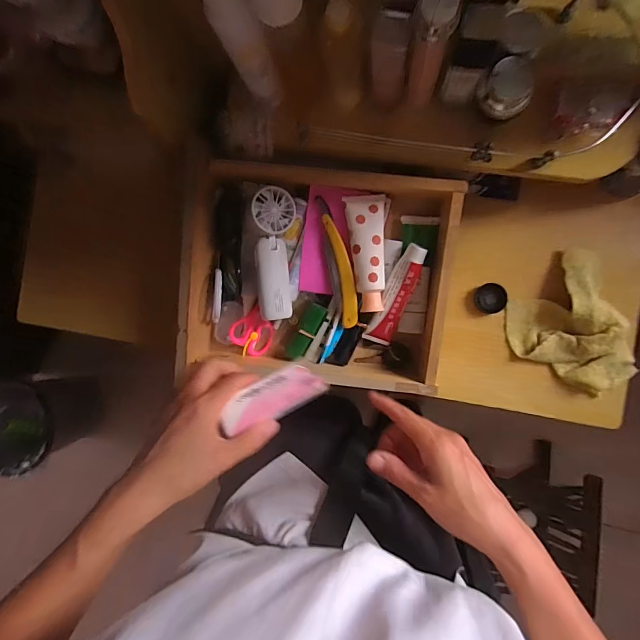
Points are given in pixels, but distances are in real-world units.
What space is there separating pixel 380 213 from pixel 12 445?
1286mm

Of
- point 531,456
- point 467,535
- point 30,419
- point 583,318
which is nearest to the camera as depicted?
point 467,535

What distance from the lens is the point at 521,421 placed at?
1.085m

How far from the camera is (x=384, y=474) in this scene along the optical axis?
32.9cm

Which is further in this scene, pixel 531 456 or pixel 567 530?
pixel 531 456

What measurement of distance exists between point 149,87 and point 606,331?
0.575m

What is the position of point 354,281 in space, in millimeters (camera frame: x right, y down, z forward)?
(43, -48, 496)

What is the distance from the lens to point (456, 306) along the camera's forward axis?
544 millimetres

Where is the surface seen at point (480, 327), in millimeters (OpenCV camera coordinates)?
(213, 10, 540)

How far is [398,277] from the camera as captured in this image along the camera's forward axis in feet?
1.631

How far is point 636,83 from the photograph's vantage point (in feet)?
1.344

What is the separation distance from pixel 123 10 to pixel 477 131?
1.186ft

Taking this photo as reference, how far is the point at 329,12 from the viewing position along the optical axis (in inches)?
13.46

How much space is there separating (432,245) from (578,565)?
0.819 metres

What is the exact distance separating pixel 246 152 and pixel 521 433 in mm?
1003

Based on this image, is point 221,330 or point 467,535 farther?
point 221,330

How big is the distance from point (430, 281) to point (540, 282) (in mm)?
150

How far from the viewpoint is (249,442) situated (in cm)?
32.8

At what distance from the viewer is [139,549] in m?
0.422

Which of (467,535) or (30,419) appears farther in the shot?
(30,419)

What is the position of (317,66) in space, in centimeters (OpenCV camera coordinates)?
(-0.3, -25.1, 40.2)

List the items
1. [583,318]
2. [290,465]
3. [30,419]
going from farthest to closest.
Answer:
[30,419] → [583,318] → [290,465]

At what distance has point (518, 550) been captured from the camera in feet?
0.919
